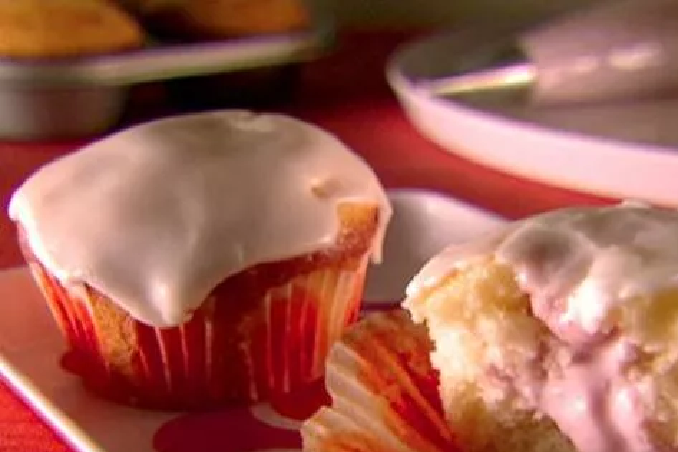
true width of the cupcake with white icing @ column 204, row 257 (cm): 7
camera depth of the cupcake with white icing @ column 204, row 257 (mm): 377
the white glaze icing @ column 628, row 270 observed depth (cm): 33
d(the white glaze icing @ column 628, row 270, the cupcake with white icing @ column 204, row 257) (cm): 9
